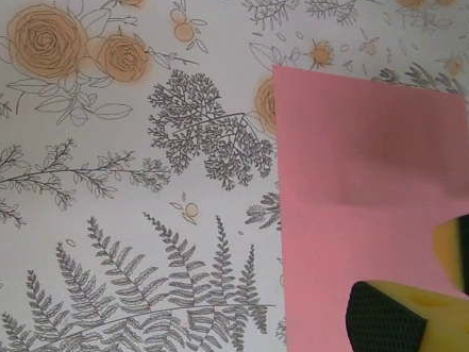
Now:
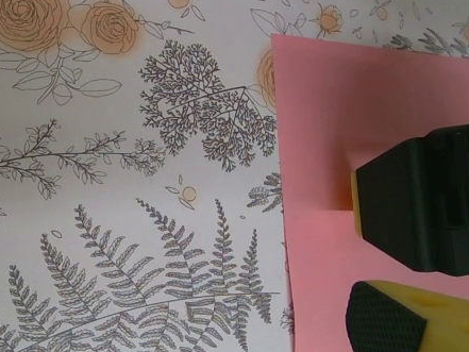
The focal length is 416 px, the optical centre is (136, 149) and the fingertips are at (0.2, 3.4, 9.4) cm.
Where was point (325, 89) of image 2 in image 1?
[319, 117]
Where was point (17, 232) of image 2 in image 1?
[35, 240]
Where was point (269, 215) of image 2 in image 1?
[265, 232]
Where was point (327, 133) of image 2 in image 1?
[321, 158]
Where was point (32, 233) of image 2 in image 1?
[48, 241]
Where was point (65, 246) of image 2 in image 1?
[78, 254]
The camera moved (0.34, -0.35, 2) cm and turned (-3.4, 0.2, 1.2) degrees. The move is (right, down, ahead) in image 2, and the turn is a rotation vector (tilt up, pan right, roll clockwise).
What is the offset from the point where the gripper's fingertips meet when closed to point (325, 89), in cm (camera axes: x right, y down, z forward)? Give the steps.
Match in image 1: (319, 117)
Lens distortion: small
Corrected for the turn = (319, 117) rotated by (3.4, -0.2, -1.2) degrees = (318, 88)
Disparity in x = 318 - 325 = -7 px, too small to triangulate
Depth ≈ 24.8 cm
Right of the camera = (x - centre x) × depth / focal length = (325 - 136) × 24.8 / 416 = 11.3 cm
Down from the camera = (y - centre y) × depth / focal length = (89 - 149) × 24.8 / 416 = -3.6 cm
Offset = (right, down, depth) - fingertips = (11.3, -3.6, 24.8) - (0.2, 3.4, 9.4) = (11.1, -7.0, 15.4) cm
Between the fingers? no
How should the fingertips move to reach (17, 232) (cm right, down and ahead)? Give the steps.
Match in image 1: (35, 240)
Lens distortion: small
Corrected for the turn = (35, 240) rotated by (3.4, -0.2, -1.2) degrees = (36, 217)
Disparity in x = 36 - 17 = 19 px
Pixels from centre = 36 - 136 = -100 px
Depth = (focal length × move right - pixels from centre × move ahead) / disparity = (416 × 0.34 - (-100) × 2) / 19 = (141.44 - (-200)) / 19 = 341.44 / 19 = 18.0 cm
Right of the camera = (x - centre x) × depth / focal length = (17 - 136) × 18.0 / 416 = -5.1 cm
Down from the camera = (y - centre y) × depth / focal length = (232 - 149) × 18.0 / 416 = 3.6 cm
Offset = (right, down, depth) - fingertips = (-5.1, 3.6, 18.0) - (0.2, 3.4, 9.4) = (-5.3, 0.2, 8.6) cm
Between the fingers? no
